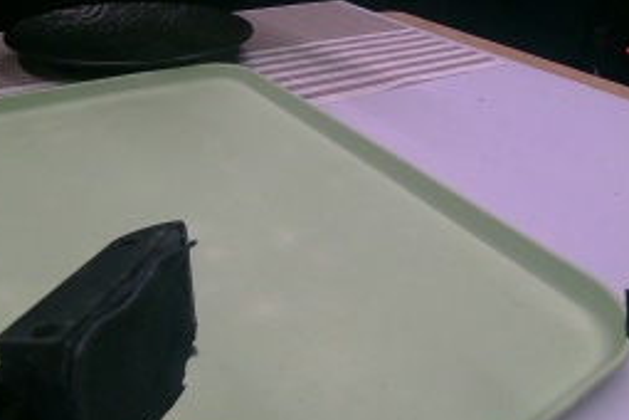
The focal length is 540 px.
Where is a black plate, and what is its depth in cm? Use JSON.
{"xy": [112, 35], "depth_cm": 51.4}
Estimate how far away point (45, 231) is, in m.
0.26
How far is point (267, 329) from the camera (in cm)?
21.1
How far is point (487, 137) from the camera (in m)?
0.39
